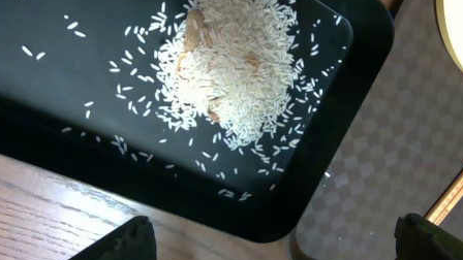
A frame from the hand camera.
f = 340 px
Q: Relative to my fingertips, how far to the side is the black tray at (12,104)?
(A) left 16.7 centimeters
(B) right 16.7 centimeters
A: A
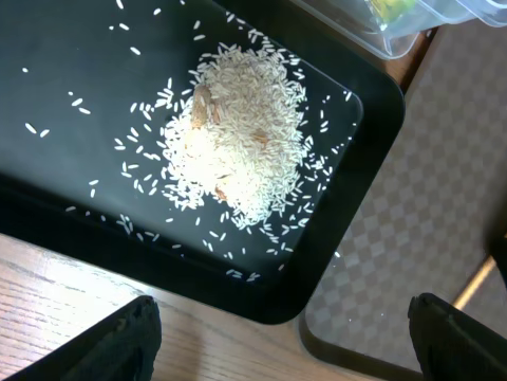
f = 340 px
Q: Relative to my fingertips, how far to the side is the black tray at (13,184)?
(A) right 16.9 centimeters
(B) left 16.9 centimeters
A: B
